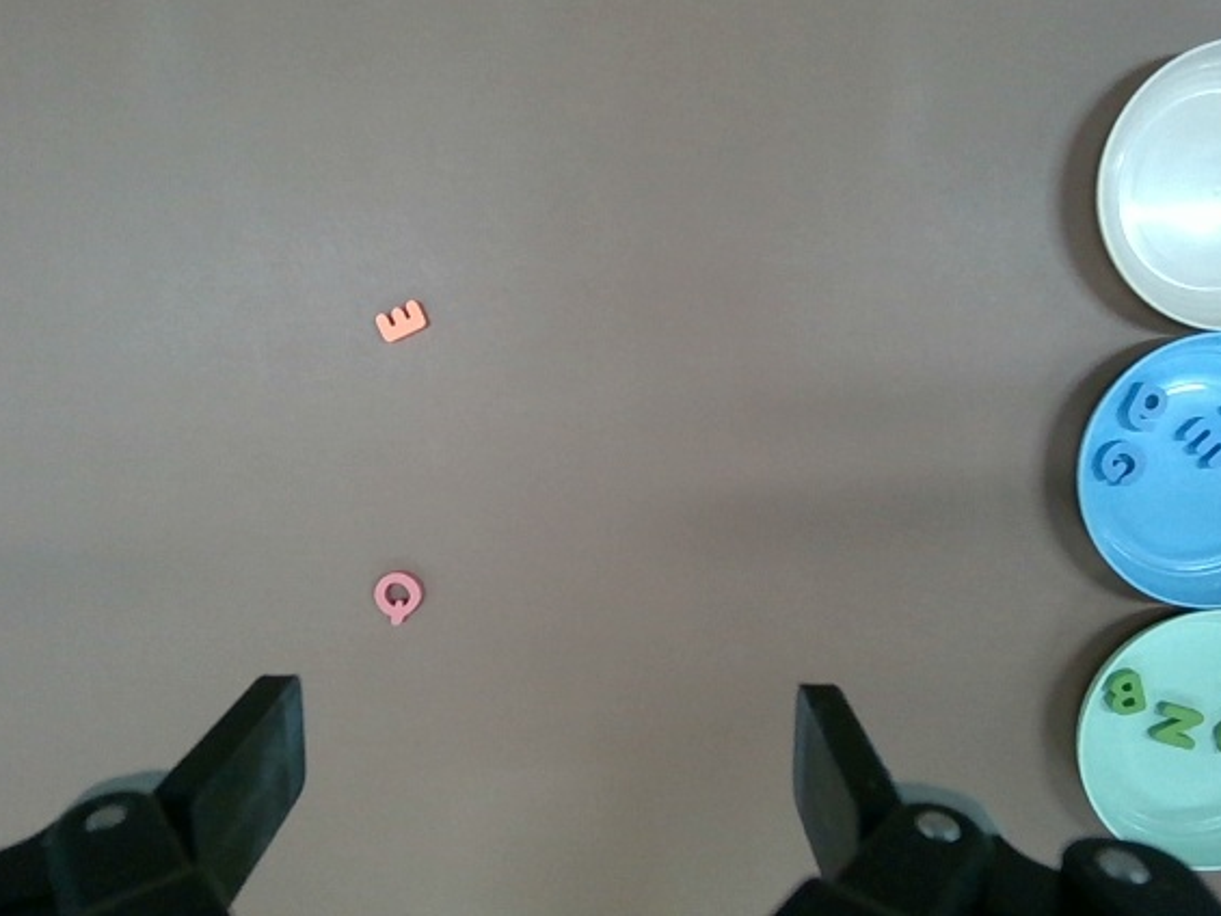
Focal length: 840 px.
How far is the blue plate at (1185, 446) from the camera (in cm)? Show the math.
Real size ≈ 19.0 cm
Edge pixels: (1182, 340), (1182, 603)
Apparent size = 603 − 340 = 263 px
Depth = focal length × real size ÷ apparent size = 840 × 19.0 ÷ 263 = 60.7 cm
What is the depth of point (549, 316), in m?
0.592
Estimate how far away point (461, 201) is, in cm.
58.4
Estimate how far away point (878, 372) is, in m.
0.600
